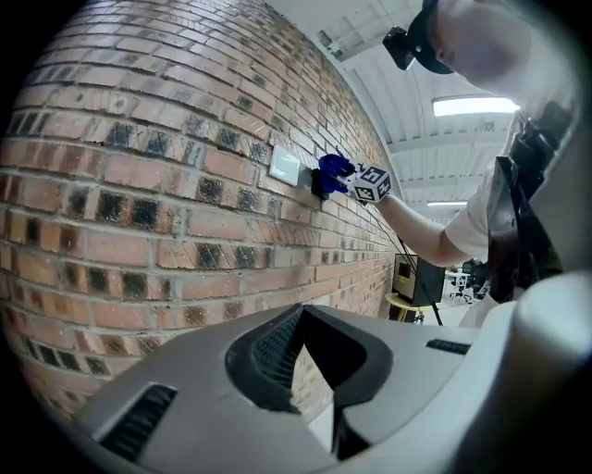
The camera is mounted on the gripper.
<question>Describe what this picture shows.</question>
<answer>A wide-angle view over a gripper's black-tipped jaws shows a person in a dark cap reaching toward a brick wall, with a patterned black-and-white cube at their wrist and a bright room with ceiling lights behind.</answer>
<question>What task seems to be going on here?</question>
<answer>A person seems to be holding a dark object up to a brick wall, next to a pale square plate.</answer>
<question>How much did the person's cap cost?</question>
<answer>The photo can't show its price.</answer>
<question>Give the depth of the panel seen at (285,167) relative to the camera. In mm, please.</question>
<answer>354 millimetres</answer>
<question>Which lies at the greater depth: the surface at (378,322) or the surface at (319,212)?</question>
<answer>the surface at (319,212)</answer>
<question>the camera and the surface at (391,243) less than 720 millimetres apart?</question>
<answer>no</answer>
